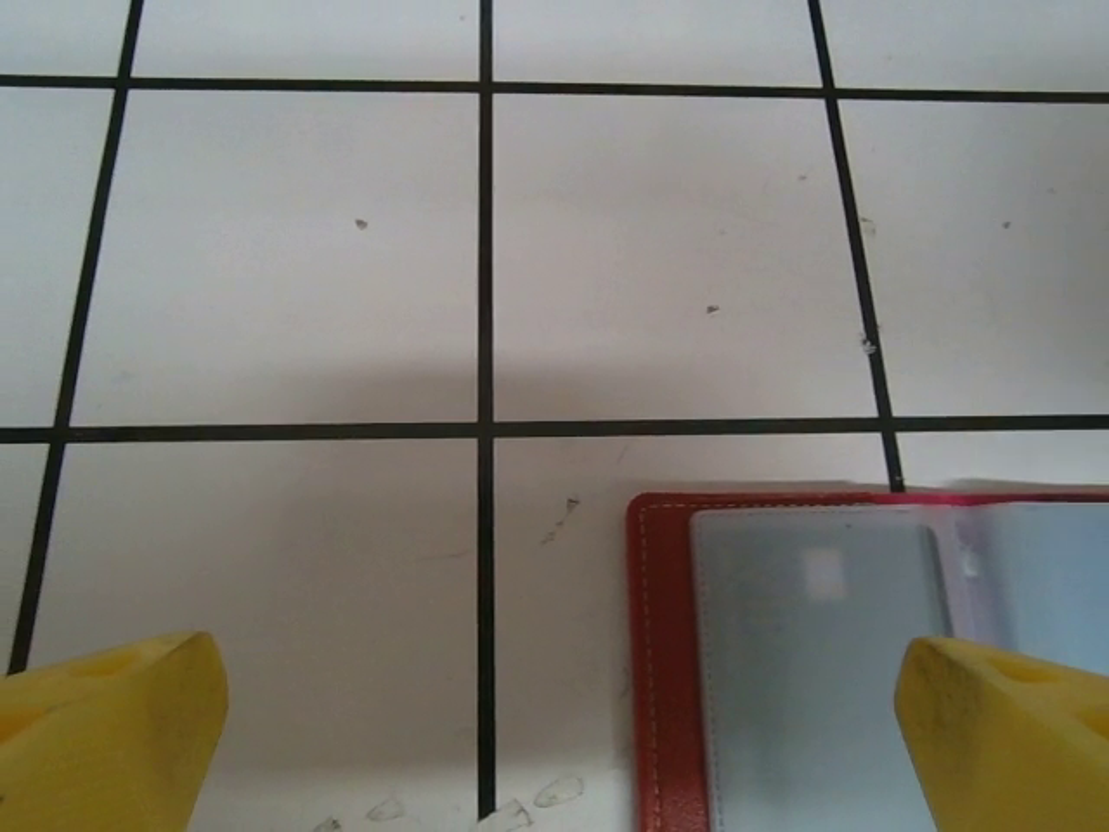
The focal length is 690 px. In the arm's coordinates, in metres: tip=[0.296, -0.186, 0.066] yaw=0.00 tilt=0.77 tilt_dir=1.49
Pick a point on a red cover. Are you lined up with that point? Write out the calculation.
Red cover: pixel (671, 779)
Spot straight below the gripper: (536, 656)
Error right in the image ≈ 0.028 m
Error up in the image ≈ -0.024 m
Image right, in the arm's axes = (cos(yaw), sin(yaw)) = (cos(0.00), sin(0.00)) = (1.000, 0.000)
Image up, in the arm's axes = (-sin(yaw), cos(yaw)) = (0.000, 1.000)
Move = error right · image right + error up · image up = 0.028 · (1.000, 0.000) + (-0.024) · (0.000, 1.000) = (0.028, -0.024) m
Goal = tip + move = (0.296, -0.186) + (0.028, -0.024) = (0.324, -0.210) m
Distance to move = √(0.028² + (-0.024)²) = 0.037 m
Lined up (within 0.02 m)? 0.037 ≥ 0.02, so no
